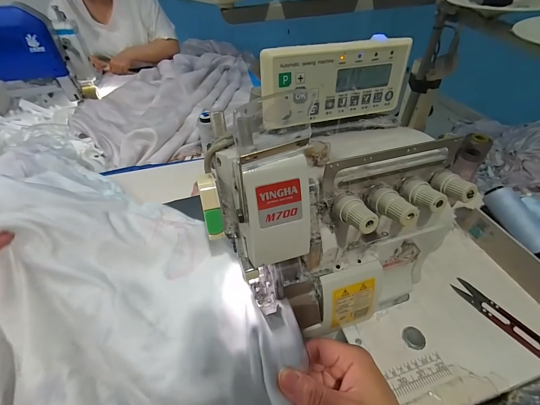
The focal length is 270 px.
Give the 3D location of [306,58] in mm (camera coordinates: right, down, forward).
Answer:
(33, -127, 236)

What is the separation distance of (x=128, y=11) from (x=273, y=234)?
135.5 centimetres

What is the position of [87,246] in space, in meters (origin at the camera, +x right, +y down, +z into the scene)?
(-0.186, 0.045, 0.273)

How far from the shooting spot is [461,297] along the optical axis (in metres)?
0.37

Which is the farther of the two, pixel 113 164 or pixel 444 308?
pixel 113 164

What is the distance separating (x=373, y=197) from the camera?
0.23 m

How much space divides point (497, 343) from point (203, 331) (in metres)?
0.36

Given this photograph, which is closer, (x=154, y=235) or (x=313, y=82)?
(x=313, y=82)

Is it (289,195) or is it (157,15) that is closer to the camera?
(289,195)

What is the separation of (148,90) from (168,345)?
854 millimetres

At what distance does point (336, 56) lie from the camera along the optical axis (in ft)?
0.80

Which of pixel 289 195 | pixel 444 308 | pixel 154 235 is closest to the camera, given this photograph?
pixel 289 195

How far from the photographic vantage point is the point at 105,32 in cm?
113.4

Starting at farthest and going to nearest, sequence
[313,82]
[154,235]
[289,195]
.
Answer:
[154,235] → [313,82] → [289,195]

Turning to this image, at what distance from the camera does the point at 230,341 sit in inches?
8.89

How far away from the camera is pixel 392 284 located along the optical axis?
1.141ft

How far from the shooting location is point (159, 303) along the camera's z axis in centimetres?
24.9

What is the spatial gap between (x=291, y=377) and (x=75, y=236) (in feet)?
0.82

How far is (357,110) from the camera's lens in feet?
0.93

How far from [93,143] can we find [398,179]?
0.76 meters

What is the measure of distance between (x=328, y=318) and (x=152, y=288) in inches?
7.35

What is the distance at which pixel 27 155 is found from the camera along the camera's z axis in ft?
1.70

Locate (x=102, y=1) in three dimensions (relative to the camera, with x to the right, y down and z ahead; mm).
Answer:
(-660, -795, 1054)
